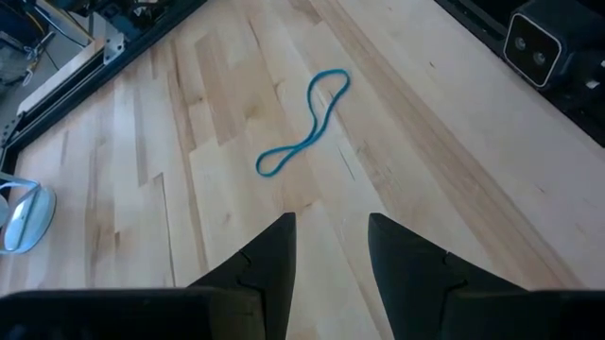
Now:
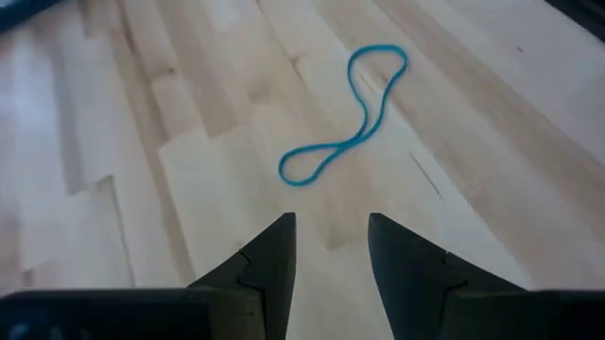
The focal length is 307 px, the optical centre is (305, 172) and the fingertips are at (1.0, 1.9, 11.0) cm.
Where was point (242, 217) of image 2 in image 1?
[232, 199]
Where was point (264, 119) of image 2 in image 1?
[252, 130]
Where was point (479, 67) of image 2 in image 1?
[399, 81]
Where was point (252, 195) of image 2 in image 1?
[239, 184]
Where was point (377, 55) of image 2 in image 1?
[330, 77]
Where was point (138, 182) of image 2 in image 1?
[176, 177]
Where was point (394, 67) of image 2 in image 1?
[339, 85]
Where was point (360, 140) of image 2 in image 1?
[309, 142]
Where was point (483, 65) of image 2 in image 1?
[402, 79]
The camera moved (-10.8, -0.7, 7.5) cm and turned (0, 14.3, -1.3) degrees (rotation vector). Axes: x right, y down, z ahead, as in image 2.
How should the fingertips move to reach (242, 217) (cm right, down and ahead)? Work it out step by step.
Match in image 1: (232, 199)
Lens distortion: small
Corrected for the turn = (232, 199) rotated by (0, -14.3, 1.3) degrees = (143, 199)
Parallax in x = 143 - 242 = -99 px
Pixels from centre = 143 - 305 = -162 px
Depth = (focal length * move right - pixels from centre * move ahead) / parallax = (307 * (-10.8) - (-162) * 7.5) / (-99) = (-3315.6 - (-1215)) / (-99) = -2100.6 / (-99) = 21.2 cm
Right of the camera = (x - centre x) * depth / focal length = (242 - 305) * 21.2 / 307 = -4.4 cm
Down from the camera = (y - centre y) * depth / focal length = (217 - 172) * 21.2 / 307 = 3.1 cm
From the fingertips = (right, down, depth) - fingertips = (-4.4, 3.1, 21.2) - (1.0, 1.9, 11.0) = (-5.4, 1.2, 10.2) cm
Between the fingers? no
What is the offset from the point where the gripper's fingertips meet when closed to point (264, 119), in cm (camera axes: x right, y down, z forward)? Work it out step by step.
Match in image 1: (252, 130)
Lens distortion: small
Corrected for the turn = (252, 130) rotated by (0, -14.3, 1.3) degrees = (169, 124)
Parallax in x = 169 - 264 = -95 px
Pixels from centre = 169 - 305 = -136 px
Depth = (focal length * move right - pixels from centre * move ahead) / parallax = (307 * (-10.8) - (-136) * 7.5) / (-95) = (-3315.6 - (-1020)) / (-95) = -2295.6 / (-95) = 24.2 cm
Right of the camera = (x - centre x) * depth / focal length = (264 - 305) * 24.2 / 307 = -3.2 cm
Down from the camera = (y - centre y) * depth / focal length = (119 - 172) * 24.2 / 307 = -4.2 cm
From the fingertips = (right, down, depth) - fingertips = (-3.2, -4.2, 24.2) - (1.0, 1.9, 11.0) = (-4.2, -6.1, 13.2) cm
Between the fingers? no
